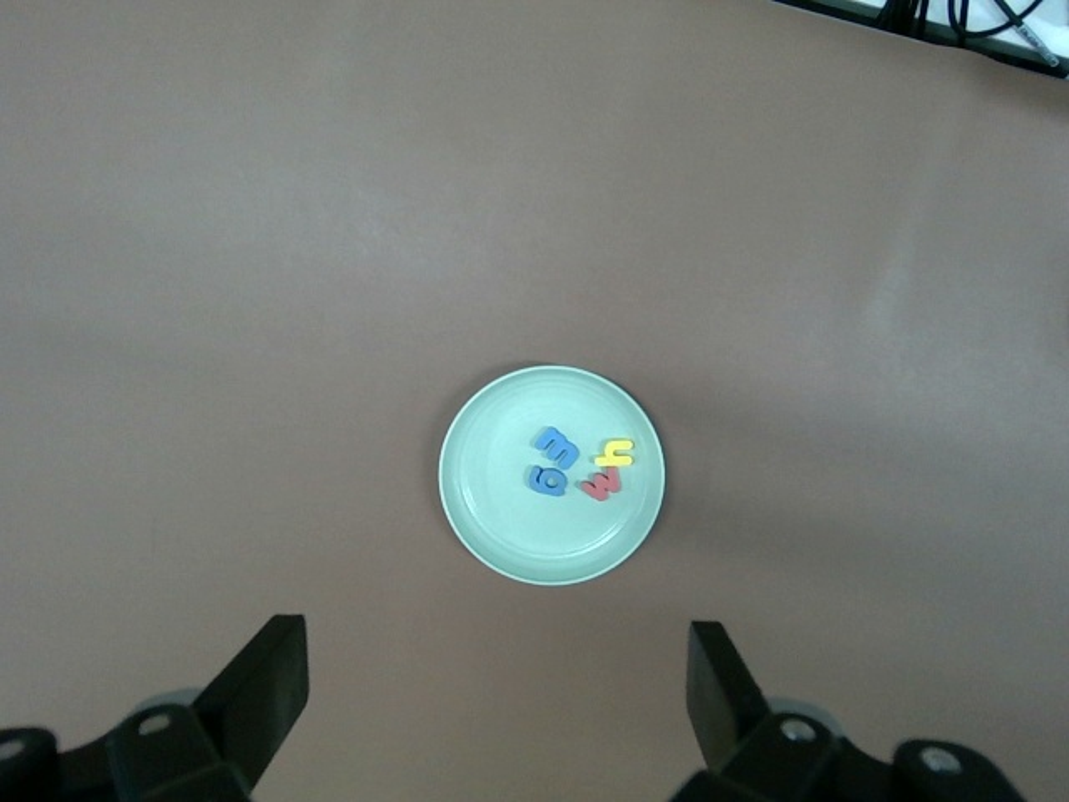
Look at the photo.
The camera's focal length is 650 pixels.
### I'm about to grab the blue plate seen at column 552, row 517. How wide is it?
about 19.9 cm

